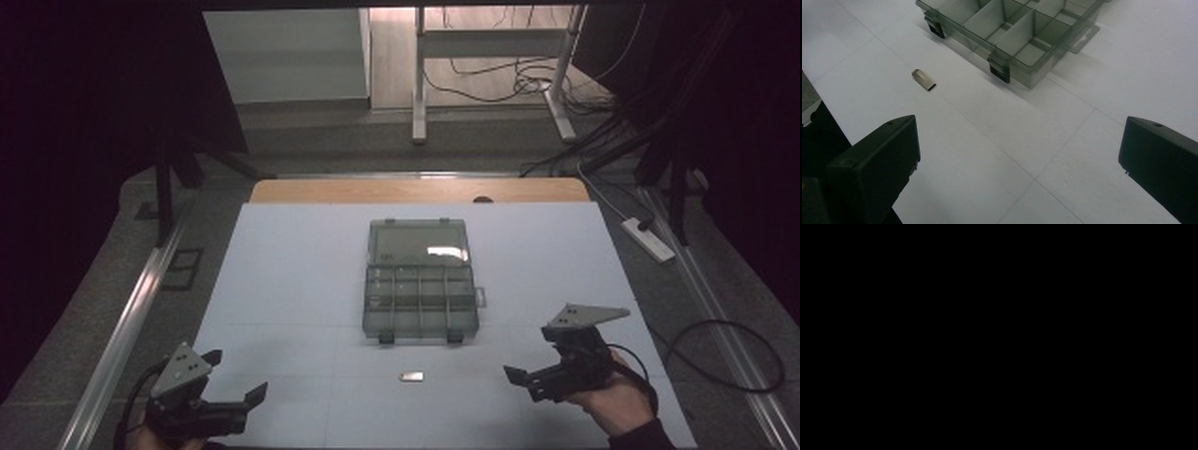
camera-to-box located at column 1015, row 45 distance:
23.0cm.
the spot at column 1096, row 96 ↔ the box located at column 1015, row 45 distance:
10.4cm.
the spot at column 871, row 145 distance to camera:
6.5cm.
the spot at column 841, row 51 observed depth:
29.7cm.
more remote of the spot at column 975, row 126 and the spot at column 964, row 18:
The spot at column 964, row 18.
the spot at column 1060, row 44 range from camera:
19.1cm.
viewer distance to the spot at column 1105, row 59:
22.4cm.
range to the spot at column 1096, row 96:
20.6cm.
